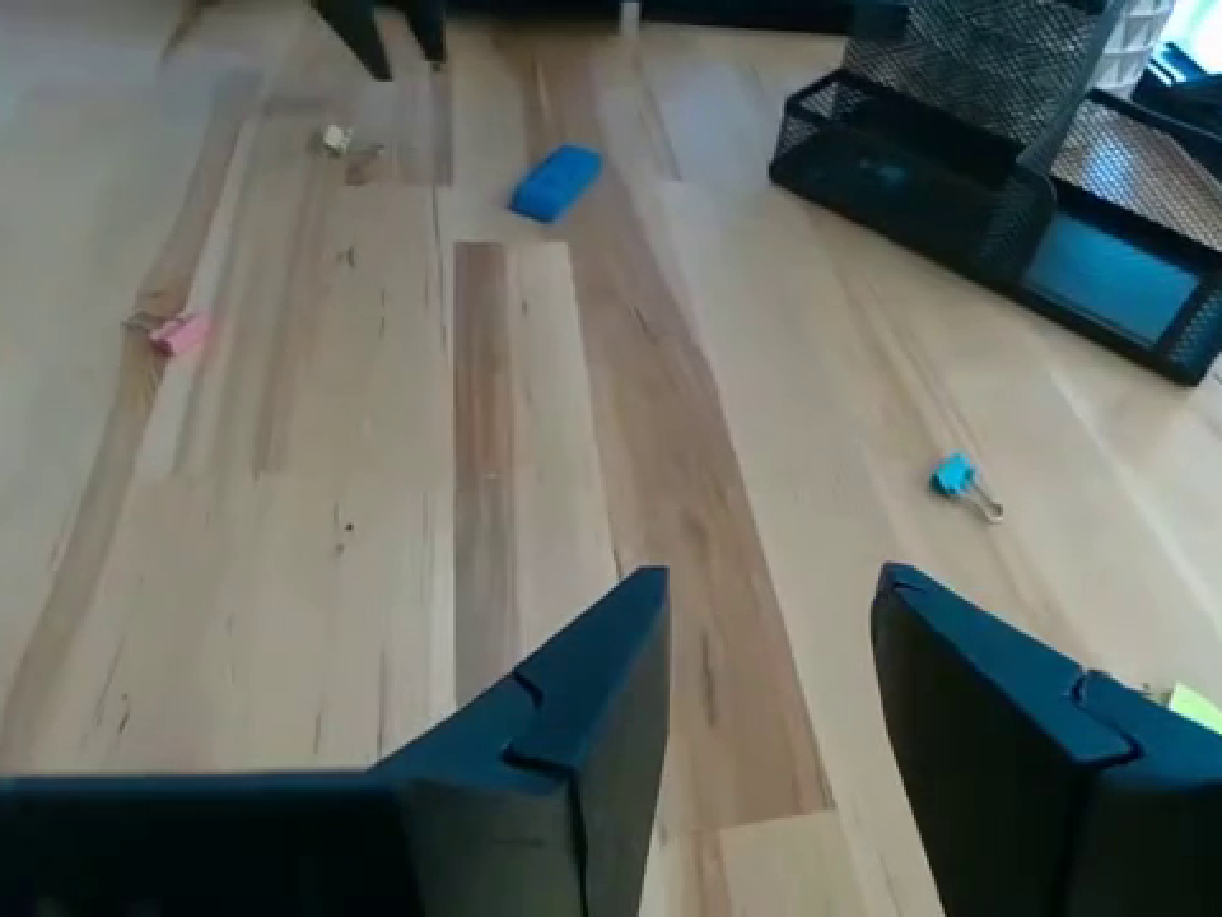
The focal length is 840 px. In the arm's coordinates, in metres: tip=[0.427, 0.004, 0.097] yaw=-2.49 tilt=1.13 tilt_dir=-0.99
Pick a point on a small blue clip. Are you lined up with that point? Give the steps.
Small blue clip: at (958, 480)
Spot straight below the gripper: (693, 869)
Gap right in the image ≈ 0.084 m
Gap up in the image ≈ 0.121 m
Image right, in the arm's axes = (cos(yaw), sin(yaw)) = (cos(-2.49), sin(-2.49)) = (-0.795, -0.606)
Image up, in the arm's axes = (-sin(yaw), cos(yaw)) = (0.606, -0.795)
Move = gap right × image right + gap up × image up = 0.084 × (-0.795, -0.606) + 0.121 × (0.606, -0.795) = (0.007, -0.147) m
New position = tip + move = (0.427, 0.004) + (0.007, -0.147) = (0.434, -0.143) m
Length of the move = √(0.007² + (-0.147)²) = 0.147 m
Lined up (within 0.02 m)? 0.147 ≥ 0.02, so no
